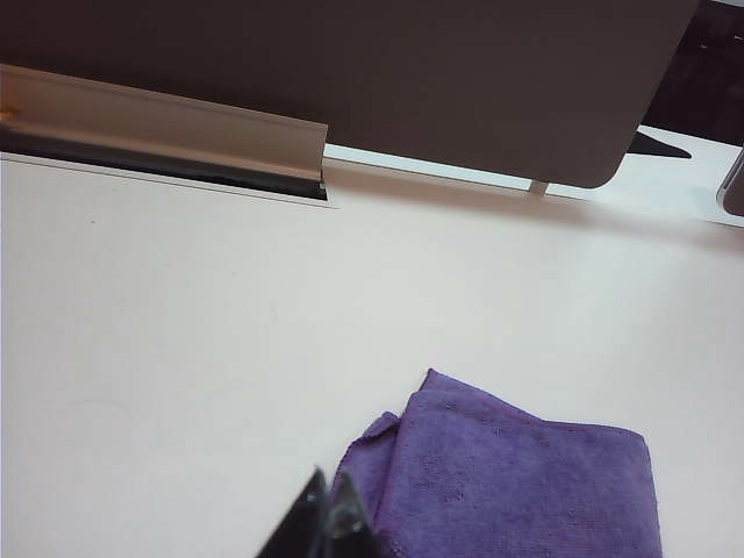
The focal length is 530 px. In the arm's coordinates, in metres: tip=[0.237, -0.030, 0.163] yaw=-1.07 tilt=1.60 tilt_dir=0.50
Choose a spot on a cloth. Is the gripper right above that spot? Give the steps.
Cloth: pixel (524, 488)
Spot straight below the gripper: below the picture
Gap right in the picture ≈ 0.106 m
Gap up in the picture ≈ 0.128 m
Picture right, in the arm's axes = (cos(yaw), sin(yaw)) = (cos(-1.07), sin(-1.07)) = (0.480, -0.877)
Picture up, in the arm's axes = (-sin(yaw), cos(yaw)) = (0.877, 0.480)
Move = gap right · picture right + gap up · picture up = 0.106 · (0.480, -0.877) + 0.128 · (0.877, 0.480) = (0.163, -0.032) m
Target = tip + move = (0.237, -0.030) + (0.163, -0.032) = (0.400, -0.062) m
Length of the move = √(0.163² + (-0.032)²) = 0.166 m
Lined up (within 0.02 m)? 0.166 ≥ 0.02, so no
